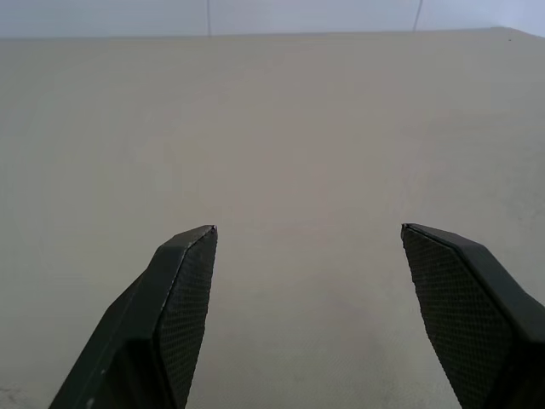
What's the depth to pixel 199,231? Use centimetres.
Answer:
9.2 cm
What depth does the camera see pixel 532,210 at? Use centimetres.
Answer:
21.2 cm
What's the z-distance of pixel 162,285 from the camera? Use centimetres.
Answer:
6.5 cm
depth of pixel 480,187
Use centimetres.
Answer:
23.0 cm
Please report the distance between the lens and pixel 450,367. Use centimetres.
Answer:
7.5 cm
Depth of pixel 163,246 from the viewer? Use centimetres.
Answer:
7.7 cm
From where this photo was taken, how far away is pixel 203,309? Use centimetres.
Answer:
8.6 cm
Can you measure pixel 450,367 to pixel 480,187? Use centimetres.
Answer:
19.2 cm
